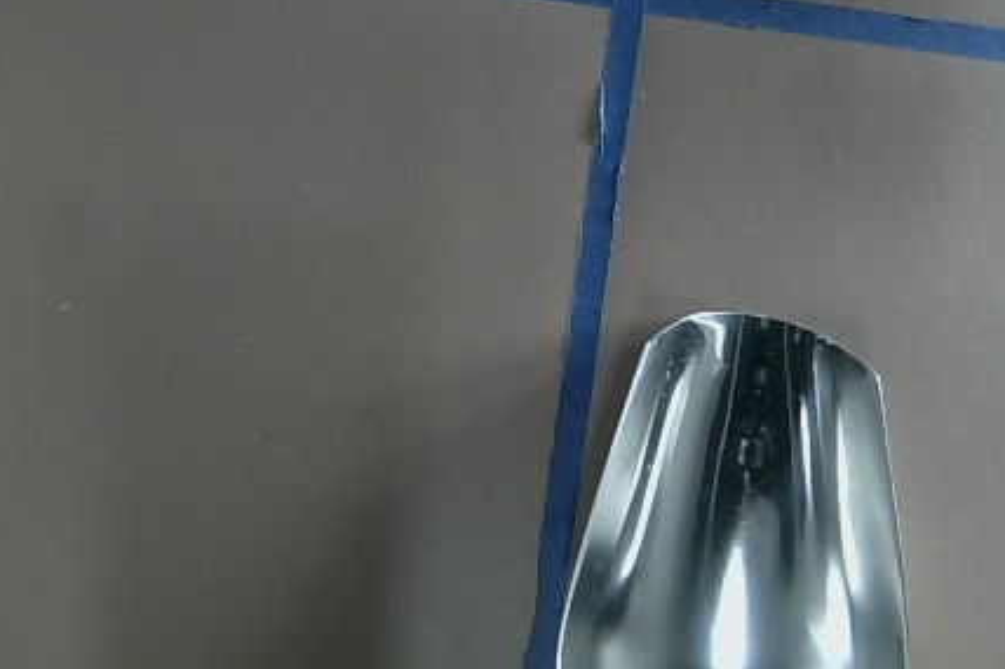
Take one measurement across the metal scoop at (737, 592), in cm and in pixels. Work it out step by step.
Actual span ≈ 9.9 cm
Edges: (576, 556), (908, 630)
Apparent span = √((908 − 576)² + (630 − 556)²) = 340 px
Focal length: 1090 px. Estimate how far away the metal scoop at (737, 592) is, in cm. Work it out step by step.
Depth = focal length × actual span ÷ apparent span = 1090 × 9.9 ÷ 340 = 31.7 cm
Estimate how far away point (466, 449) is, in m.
0.33
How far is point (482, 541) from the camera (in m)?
0.34
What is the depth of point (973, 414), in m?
0.34
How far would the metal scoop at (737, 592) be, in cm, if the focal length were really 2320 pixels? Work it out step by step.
Depth = focal length × actual span ÷ apparent span = 2320 × 9.9 ÷ 340 = 67.6 cm
